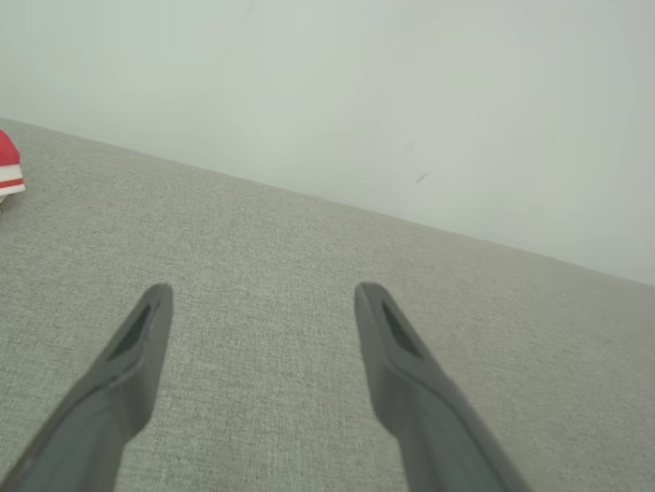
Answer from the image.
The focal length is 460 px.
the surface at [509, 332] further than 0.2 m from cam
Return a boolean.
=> true
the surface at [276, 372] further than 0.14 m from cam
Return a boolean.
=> true
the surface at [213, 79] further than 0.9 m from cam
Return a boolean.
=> false
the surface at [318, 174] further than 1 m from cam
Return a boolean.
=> false
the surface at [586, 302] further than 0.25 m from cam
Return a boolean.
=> true
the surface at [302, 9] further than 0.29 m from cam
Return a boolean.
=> true
